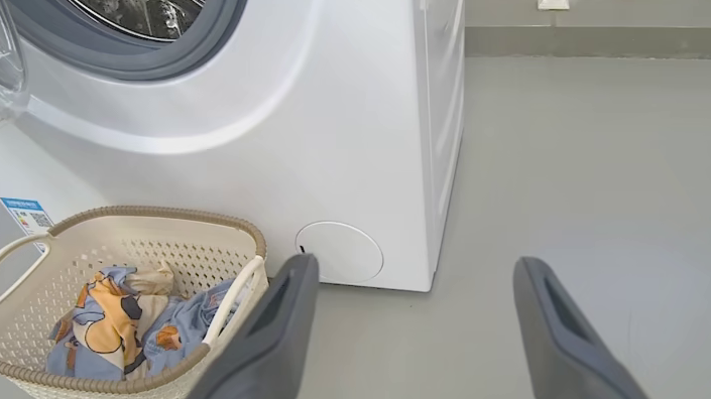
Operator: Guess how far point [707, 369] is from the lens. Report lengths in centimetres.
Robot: 48.3
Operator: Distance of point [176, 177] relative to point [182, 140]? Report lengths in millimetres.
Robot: 47
